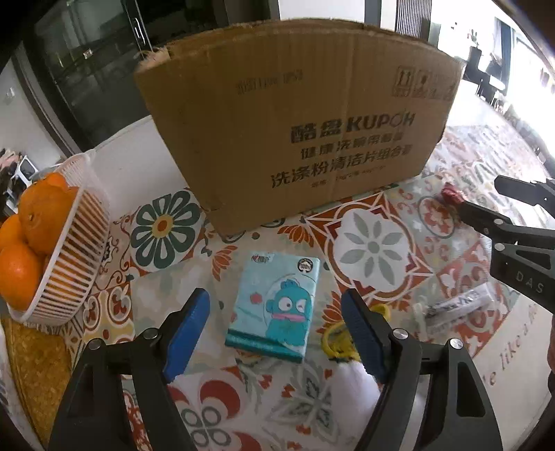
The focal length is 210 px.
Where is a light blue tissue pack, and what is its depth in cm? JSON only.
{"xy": [274, 305], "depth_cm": 12.8}
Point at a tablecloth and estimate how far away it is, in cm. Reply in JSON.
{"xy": [375, 243], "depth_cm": 17.1}
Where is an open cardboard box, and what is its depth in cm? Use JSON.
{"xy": [298, 132], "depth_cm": 11.0}
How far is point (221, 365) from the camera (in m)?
0.136
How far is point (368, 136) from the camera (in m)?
0.127
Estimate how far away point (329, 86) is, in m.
0.087
